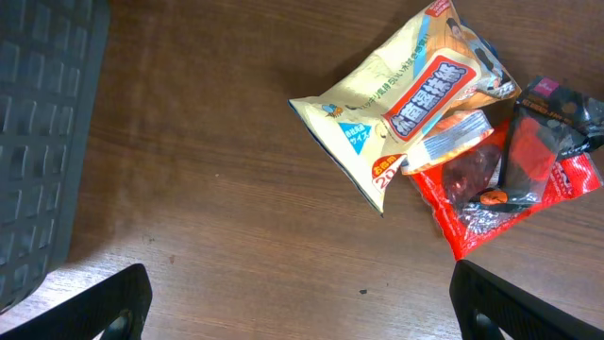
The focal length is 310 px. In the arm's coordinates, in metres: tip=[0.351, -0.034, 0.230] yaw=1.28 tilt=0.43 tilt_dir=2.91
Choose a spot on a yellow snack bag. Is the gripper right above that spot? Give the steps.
Yellow snack bag: pixel (432, 72)
Spot straight below the gripper: (307, 195)
Gap right in the image ≈ 0.115 m
Gap up in the image ≈ 0.121 m
Image right, in the arm's axes = (cos(yaw), sin(yaw)) = (cos(1.28), sin(1.28)) = (0.287, 0.958)
Image up, in the arm's axes = (-sin(yaw), cos(yaw)) = (-0.958, 0.287)
Move = gap right * image right + gap up * image up = 0.115 * (0.287, 0.958) + 0.121 * (-0.958, 0.287) = (-0.083, 0.145) m
Target = tip + move = (0.351, -0.034) + (-0.083, 0.145) = (0.268, 0.111) m
Length of the move = sqrt((-0.083)^2 + 0.145^2) = 0.167 m
Lined up (within 0.02 m)? 0.167 >= 0.02, so no
